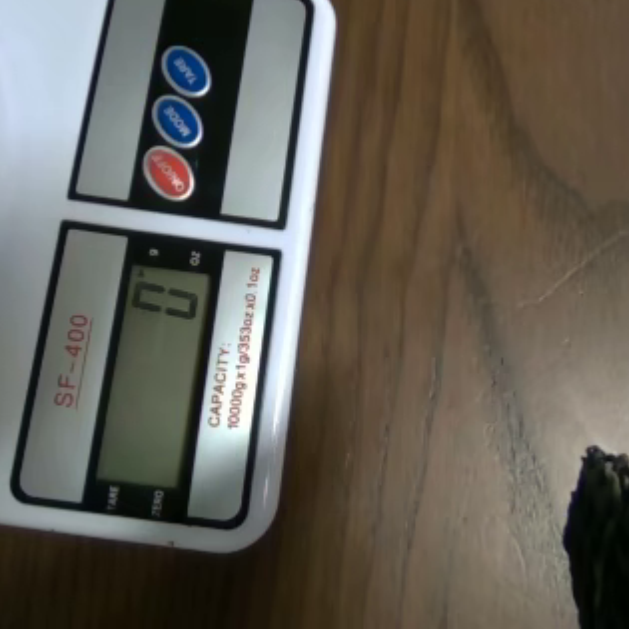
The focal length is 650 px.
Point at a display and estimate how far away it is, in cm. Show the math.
Location: (162, 320)
Endpoints: (136, 484), (172, 269)
Span in the image = sqrt((172 - 136)**2 + (484 - 269)**2) = 218 px
Physical span ~ 5.2 cm
Depth = focal length * physical span / span in the image = 650 * 5.2 / 218 = 15.5 cm
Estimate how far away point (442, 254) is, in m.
0.177
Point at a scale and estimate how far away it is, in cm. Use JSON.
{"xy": [48, 336], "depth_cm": 15.8}
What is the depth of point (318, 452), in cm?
16.8
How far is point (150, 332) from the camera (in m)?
0.159
